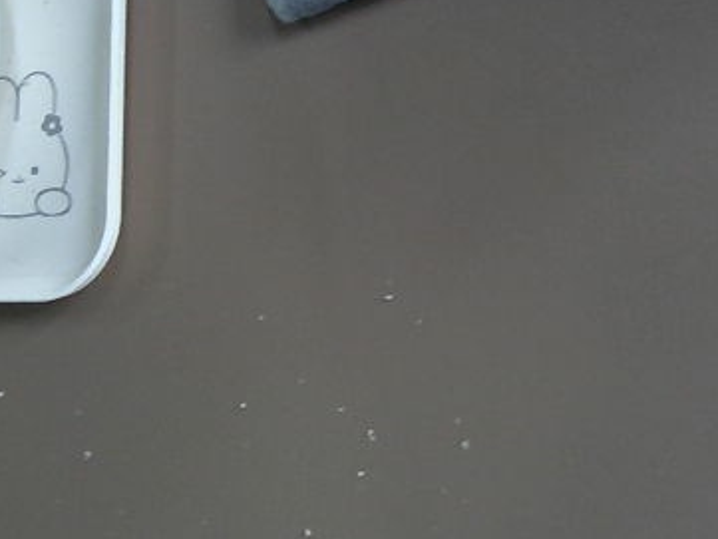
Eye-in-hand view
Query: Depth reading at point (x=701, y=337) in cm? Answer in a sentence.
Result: The estimated depth of point (x=701, y=337) from the camera is 30.3 centimeters.
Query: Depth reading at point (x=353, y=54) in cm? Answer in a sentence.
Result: The estimated depth of point (x=353, y=54) from the camera is 35.3 centimeters.
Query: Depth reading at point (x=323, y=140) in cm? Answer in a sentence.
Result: The estimated depth of point (x=323, y=140) from the camera is 35.6 centimeters.
